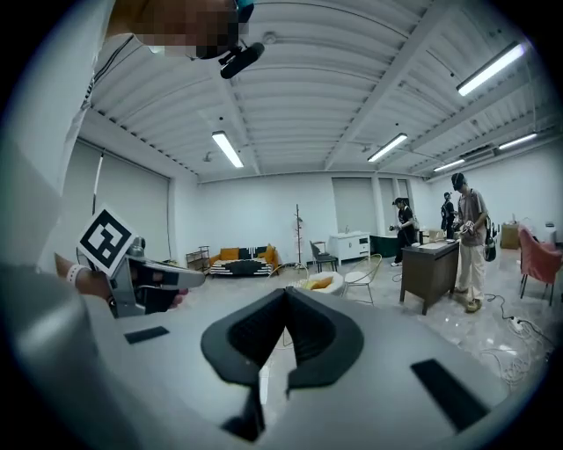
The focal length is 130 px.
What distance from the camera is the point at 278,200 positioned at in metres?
3.788

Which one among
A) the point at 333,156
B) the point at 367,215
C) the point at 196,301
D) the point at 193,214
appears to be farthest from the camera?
the point at 367,215

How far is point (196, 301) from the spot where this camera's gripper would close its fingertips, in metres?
2.716

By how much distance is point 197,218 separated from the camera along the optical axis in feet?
11.736

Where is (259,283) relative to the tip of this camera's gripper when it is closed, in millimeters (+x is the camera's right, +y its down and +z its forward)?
(-535, 1265, 2638)

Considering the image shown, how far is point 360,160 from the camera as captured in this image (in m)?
3.511

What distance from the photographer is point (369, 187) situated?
13.644ft

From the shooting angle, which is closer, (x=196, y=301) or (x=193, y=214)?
(x=196, y=301)

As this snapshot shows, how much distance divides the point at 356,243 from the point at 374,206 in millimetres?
1805

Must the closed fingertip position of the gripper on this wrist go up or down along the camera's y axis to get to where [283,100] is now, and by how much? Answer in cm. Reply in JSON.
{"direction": "up", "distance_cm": 181.0}

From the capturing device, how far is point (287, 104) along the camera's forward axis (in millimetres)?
1562

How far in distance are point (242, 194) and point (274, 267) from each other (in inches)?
89.12

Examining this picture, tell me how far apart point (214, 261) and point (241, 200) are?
1.858 metres

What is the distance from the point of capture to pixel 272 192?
379.4 centimetres

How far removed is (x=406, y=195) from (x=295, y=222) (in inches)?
191.13

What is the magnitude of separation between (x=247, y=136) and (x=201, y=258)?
3448 mm

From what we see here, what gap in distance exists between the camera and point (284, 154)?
10.117ft

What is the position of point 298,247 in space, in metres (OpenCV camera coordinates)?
(0.367, 0.627, 3.432)

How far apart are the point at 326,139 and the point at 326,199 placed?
5.886ft

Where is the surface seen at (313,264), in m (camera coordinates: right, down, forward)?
(0.850, 1.193, 3.758)

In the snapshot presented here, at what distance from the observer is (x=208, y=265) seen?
3502 mm

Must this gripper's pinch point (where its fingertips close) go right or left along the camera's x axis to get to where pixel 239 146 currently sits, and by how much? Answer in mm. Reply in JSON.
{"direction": "left", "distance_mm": 962}

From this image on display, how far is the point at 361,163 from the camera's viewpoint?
12.164 ft

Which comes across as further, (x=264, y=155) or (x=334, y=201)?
(x=334, y=201)

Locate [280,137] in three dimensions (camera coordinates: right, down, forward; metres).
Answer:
(-0.090, -1.738, 2.403)

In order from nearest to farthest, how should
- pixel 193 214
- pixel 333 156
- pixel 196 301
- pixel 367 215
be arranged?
1. pixel 196 301
2. pixel 333 156
3. pixel 193 214
4. pixel 367 215
